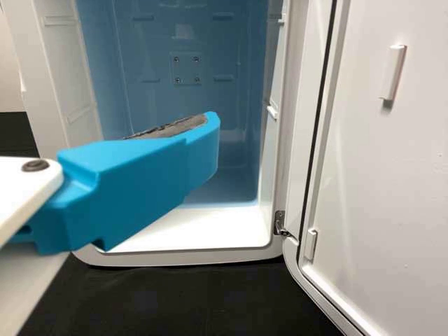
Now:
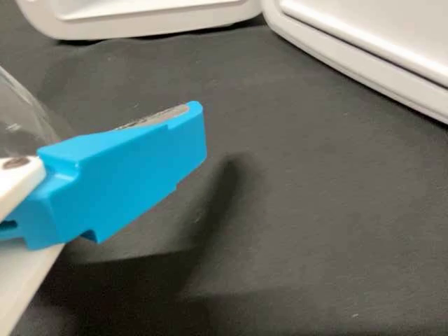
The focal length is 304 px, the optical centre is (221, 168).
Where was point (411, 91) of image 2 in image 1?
out of view
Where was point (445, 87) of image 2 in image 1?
out of view
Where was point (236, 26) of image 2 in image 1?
[258, 262]
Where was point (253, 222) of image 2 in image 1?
out of view
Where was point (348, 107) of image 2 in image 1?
out of view
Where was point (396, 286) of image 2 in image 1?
out of view
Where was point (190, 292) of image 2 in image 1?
out of view
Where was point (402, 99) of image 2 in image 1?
out of view
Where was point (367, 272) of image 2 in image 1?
out of view
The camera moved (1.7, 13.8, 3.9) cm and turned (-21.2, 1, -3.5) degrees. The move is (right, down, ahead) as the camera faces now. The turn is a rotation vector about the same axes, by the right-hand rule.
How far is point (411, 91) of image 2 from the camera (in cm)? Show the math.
Same point in image 1: out of view, so can't triangulate
Depth by eye ≈ 21.2 cm
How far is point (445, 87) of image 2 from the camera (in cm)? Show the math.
Same point in image 1: out of view, so can't triangulate
Depth by eye ≈ 19.4 cm
